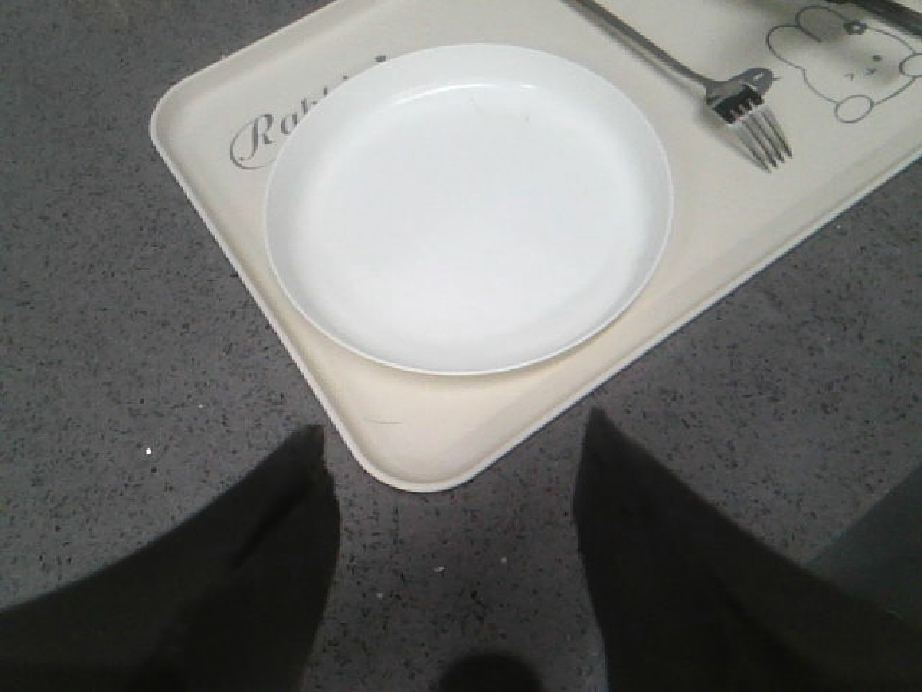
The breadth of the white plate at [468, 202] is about 7.2 inches.
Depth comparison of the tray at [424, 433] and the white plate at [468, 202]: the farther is the white plate.
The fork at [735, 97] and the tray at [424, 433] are 8.6 inches apart.
